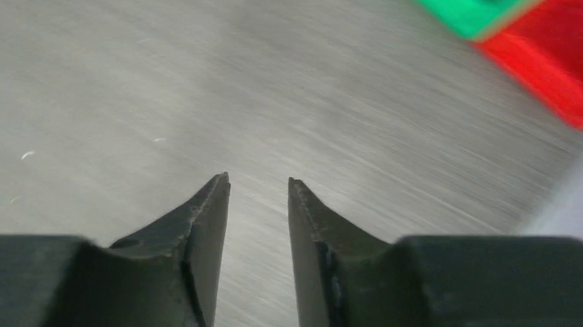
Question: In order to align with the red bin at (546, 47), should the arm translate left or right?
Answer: Right

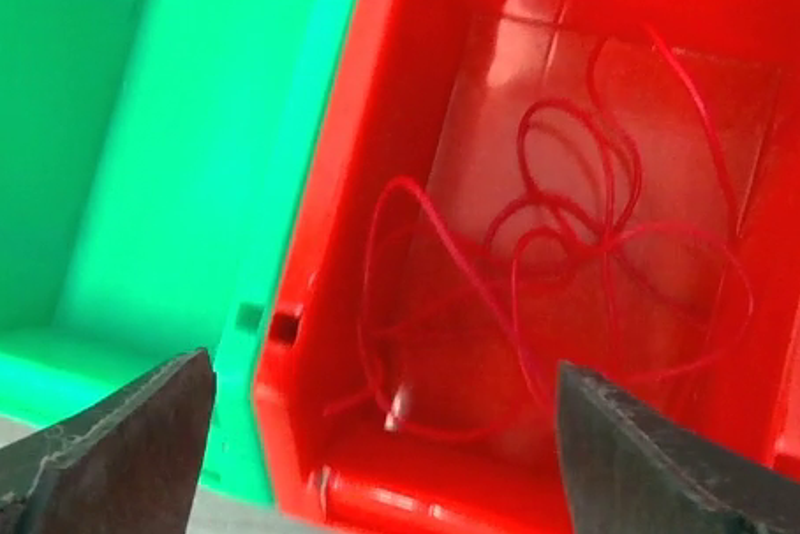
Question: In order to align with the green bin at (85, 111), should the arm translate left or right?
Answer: Left

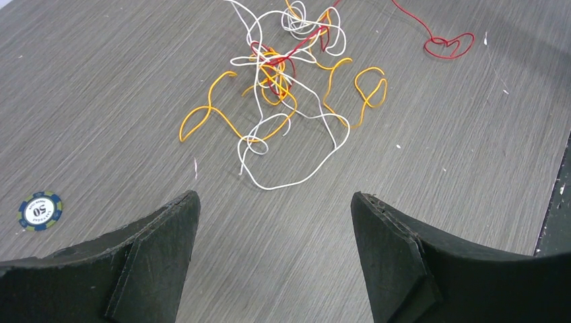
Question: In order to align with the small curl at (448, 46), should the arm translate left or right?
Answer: Right

